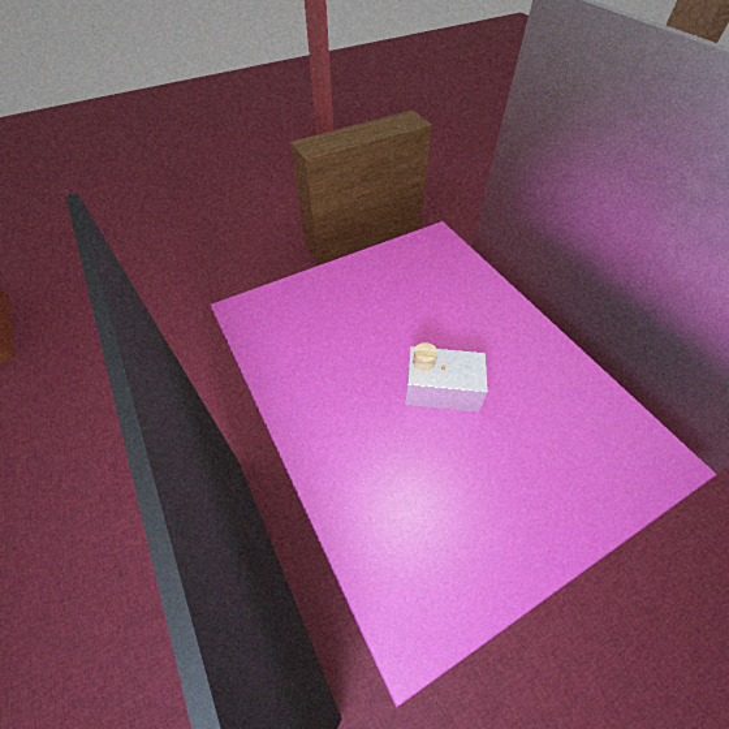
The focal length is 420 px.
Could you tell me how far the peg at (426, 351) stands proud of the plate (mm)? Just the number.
36
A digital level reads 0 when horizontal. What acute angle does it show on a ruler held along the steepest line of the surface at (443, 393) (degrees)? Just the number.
88
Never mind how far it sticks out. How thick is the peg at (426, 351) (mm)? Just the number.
46
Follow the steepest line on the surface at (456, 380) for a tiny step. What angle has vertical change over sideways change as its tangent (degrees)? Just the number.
0
